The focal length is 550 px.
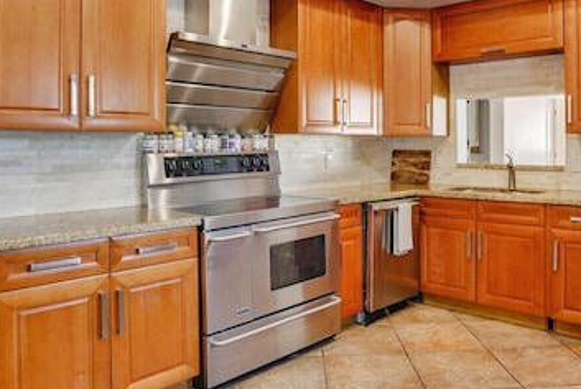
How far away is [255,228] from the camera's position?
297cm

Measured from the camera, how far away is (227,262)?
2.86 metres

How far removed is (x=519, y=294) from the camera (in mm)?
3649

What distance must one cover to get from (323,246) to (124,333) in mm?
1293

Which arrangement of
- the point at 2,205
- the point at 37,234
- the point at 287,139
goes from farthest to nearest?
the point at 287,139
the point at 2,205
the point at 37,234

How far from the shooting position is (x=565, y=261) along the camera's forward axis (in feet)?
11.2

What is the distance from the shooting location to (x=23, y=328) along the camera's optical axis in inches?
88.7

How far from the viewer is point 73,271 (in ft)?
7.75

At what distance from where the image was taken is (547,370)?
3.00 m

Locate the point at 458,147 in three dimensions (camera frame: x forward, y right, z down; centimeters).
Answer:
(453, 143, -40)

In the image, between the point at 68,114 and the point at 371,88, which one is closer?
the point at 68,114

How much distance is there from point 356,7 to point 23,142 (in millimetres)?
2487

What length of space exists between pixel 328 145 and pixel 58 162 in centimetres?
206

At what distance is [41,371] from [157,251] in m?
0.65

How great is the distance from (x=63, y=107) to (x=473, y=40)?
9.73 ft

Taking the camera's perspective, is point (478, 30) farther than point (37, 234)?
Yes

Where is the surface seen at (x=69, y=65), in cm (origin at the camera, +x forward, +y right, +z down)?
(260, -102, -61)

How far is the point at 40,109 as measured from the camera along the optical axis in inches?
100

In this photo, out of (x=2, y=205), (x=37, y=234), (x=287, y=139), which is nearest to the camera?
(x=37, y=234)

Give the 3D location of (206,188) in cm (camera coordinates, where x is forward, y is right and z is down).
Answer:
(342, -51, -4)

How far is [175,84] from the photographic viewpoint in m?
3.17

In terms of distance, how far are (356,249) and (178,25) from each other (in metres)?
1.84

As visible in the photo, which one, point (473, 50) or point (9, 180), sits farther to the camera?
point (473, 50)
